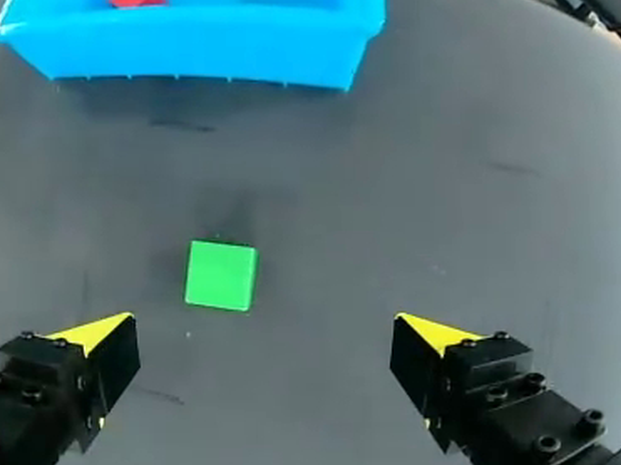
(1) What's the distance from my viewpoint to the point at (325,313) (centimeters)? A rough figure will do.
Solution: About 19 centimeters
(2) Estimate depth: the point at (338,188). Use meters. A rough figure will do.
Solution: About 0.19 meters
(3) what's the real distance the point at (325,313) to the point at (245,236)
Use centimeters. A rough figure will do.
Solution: About 6 centimeters
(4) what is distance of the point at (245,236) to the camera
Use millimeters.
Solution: About 186 millimeters
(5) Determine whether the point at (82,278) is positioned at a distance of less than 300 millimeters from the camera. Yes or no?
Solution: Yes
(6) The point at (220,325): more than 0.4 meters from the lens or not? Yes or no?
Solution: No
